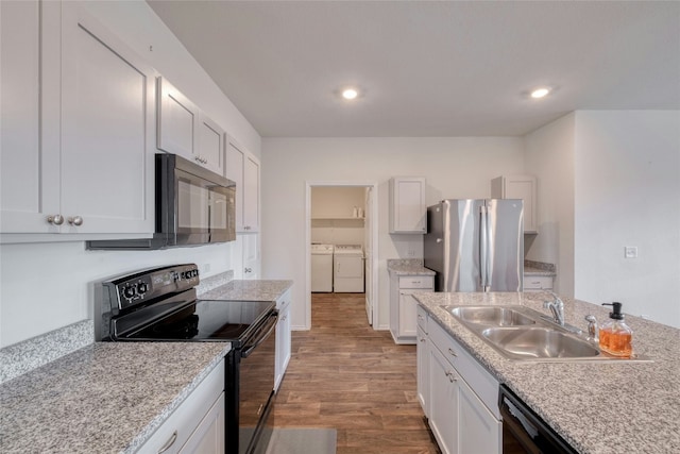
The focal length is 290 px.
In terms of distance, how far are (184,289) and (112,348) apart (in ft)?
2.04

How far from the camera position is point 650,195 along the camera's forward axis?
9.89 ft

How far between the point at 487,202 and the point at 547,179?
97 centimetres

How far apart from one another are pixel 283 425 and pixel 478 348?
156 centimetres

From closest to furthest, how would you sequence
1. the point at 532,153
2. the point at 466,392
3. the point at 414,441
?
the point at 466,392, the point at 414,441, the point at 532,153

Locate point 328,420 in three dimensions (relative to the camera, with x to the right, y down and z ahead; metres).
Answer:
(-0.08, 1.39, 2.10)

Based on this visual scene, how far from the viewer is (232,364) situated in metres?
1.28

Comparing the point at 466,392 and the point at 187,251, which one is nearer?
the point at 466,392

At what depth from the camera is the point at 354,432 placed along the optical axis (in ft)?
6.51

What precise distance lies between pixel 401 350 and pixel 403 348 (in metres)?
0.07

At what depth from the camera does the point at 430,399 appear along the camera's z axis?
6.02ft

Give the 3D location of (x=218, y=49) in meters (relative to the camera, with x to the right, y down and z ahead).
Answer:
(-0.83, -1.21, 1.99)

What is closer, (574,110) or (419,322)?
(419,322)

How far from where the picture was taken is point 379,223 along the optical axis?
387 cm

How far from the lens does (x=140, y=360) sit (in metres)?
1.09

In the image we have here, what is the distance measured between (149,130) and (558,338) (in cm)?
209

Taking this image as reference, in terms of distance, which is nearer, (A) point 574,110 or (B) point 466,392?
(B) point 466,392

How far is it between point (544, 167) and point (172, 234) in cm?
390

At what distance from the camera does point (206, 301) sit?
2.01 metres

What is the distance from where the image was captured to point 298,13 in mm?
1652

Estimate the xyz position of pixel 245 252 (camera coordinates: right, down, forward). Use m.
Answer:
(-1.02, 0.28, 3.16)

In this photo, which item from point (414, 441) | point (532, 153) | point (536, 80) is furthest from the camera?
point (532, 153)

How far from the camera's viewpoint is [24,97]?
736 mm
